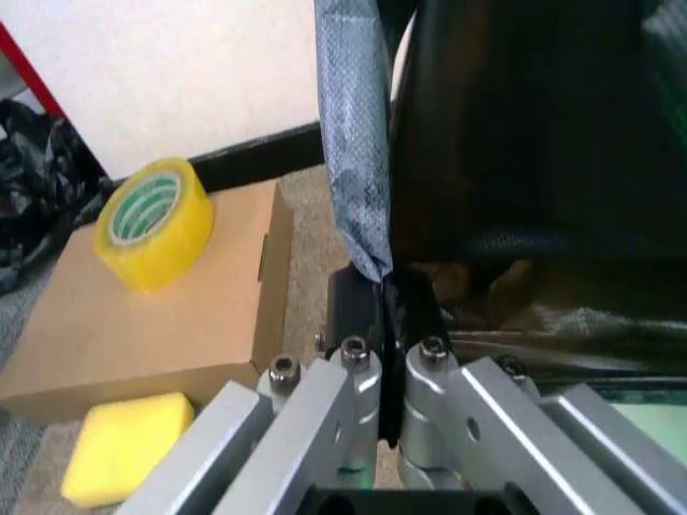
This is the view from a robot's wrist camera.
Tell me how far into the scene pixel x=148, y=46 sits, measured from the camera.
roughly 41.1 cm
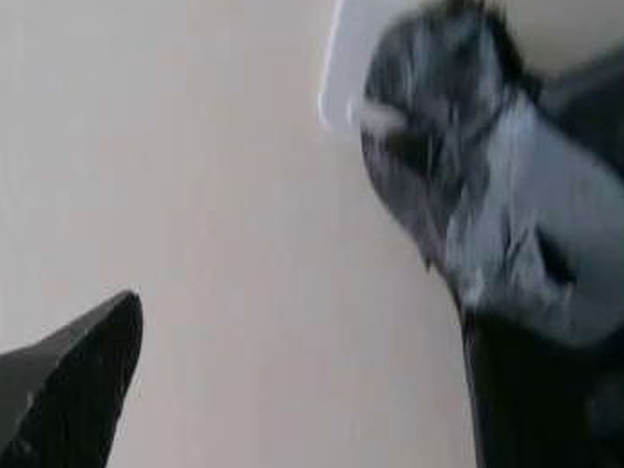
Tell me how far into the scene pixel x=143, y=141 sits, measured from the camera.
roughly 32.9 cm
